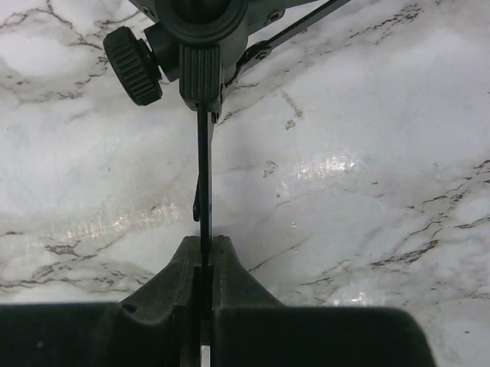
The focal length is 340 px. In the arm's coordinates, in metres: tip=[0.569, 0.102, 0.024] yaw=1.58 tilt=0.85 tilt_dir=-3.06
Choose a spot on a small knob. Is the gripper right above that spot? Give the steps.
Small knob: pixel (131, 60)
Going straight down, the gripper lands at: (210, 242)
Gap right in the image ≈ -0.016 m
Gap up in the image ≈ 0.061 m
Image right, in the arm's axes = (cos(yaw), sin(yaw)) = (cos(1.58), sin(1.58)) = (-0.009, 1.000)
Image up, in the arm's axes = (-sin(yaw), cos(yaw)) = (-1.000, -0.009)
Move = gap right × image right + gap up × image up = -0.016 × (-0.009, 1.000) + 0.061 × (-1.000, -0.009) = (-0.061, -0.017) m
New position = tip + move = (0.569, 0.102) + (-0.061, -0.017) = (0.508, 0.085) m
Length of the move = √((-0.061)² + (-0.017)²) = 0.063 m
Lined up (within 0.02 m)? 0.063 ≥ 0.02, so no
